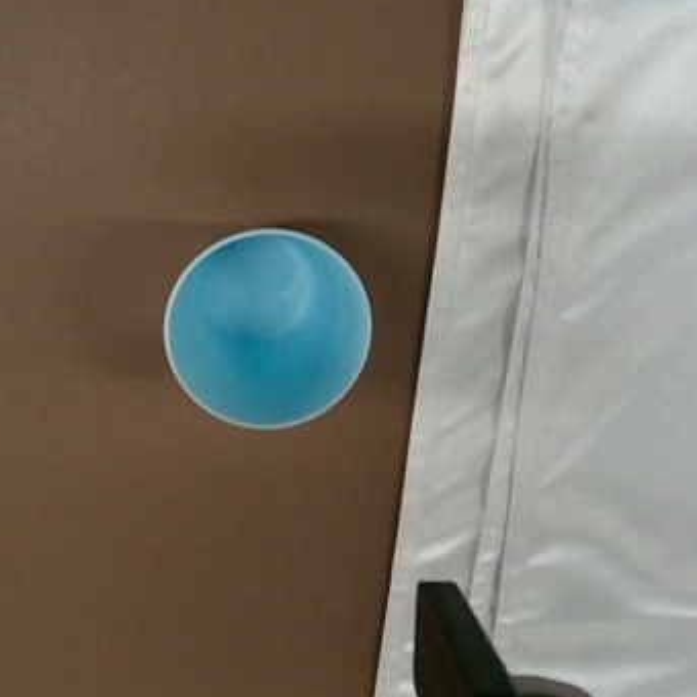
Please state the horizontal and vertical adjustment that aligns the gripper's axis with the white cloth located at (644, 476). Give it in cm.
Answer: It's 21.6 cm to the right and 3.9 cm down.
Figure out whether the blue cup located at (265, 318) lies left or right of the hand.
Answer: Right for the blue cup located at (265, 318).
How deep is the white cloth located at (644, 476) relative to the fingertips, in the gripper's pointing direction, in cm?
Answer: Roughly 23.0 cm.
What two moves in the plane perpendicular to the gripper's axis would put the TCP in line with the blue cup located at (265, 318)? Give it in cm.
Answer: Aligning the claw with the blue cup located at (265, 318) in gripper coordinates takes 2.5 cm to the right and 4.2 cm up.
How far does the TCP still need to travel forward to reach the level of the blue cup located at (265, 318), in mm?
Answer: It's 218 mm.
